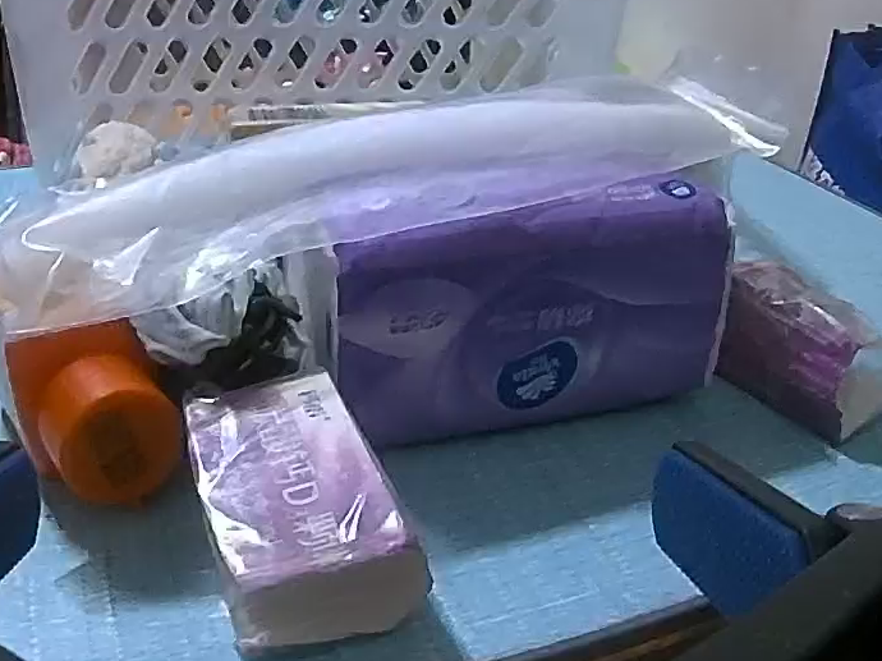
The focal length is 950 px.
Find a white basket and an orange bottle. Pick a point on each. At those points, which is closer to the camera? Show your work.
White basket: pixel (184, 21), depth ≈ 35.9 cm
Orange bottle: pixel (99, 425), depth ≈ 22.0 cm
Comparison: 22.0 < 35.9
Answer: orange bottle
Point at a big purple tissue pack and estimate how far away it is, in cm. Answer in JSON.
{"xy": [582, 304], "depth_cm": 25.9}
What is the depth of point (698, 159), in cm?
27.8
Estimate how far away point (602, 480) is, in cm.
25.3
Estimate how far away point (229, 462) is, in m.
0.207
